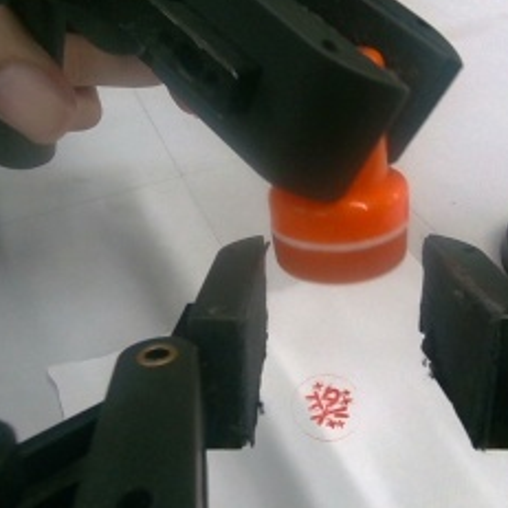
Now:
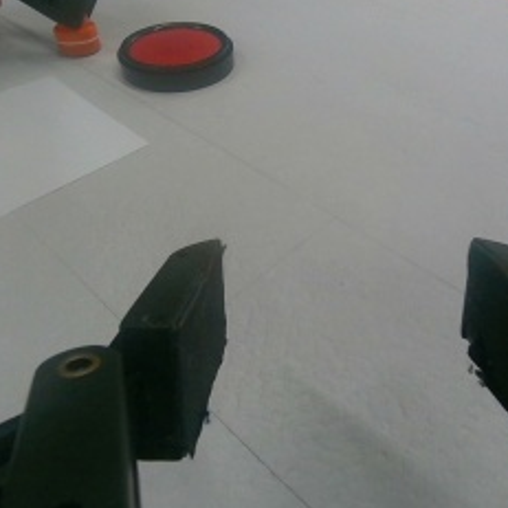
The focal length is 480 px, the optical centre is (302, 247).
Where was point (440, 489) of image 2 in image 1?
out of view
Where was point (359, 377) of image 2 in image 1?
out of view
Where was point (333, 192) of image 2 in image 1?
out of view
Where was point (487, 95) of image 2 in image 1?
out of view
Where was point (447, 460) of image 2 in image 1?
out of view
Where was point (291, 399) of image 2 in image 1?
out of view
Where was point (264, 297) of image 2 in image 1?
out of view
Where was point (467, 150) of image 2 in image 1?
out of view
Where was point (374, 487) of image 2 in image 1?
out of view
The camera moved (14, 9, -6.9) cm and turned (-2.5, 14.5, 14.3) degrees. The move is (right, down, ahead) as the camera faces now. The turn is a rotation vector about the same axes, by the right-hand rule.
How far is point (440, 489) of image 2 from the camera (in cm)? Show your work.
In image 1: out of view, so can't triangulate
Depth ≈ 12.9 cm
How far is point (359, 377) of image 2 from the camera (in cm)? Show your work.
In image 1: out of view, so can't triangulate
Depth ≈ 15.2 cm
